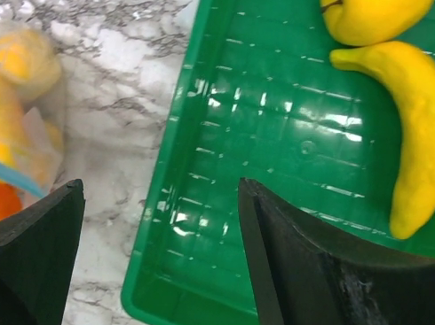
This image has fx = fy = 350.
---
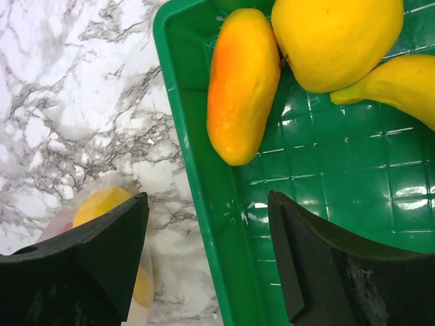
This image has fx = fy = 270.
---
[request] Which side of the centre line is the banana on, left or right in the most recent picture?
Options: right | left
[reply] right
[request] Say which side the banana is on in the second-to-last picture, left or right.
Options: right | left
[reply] right
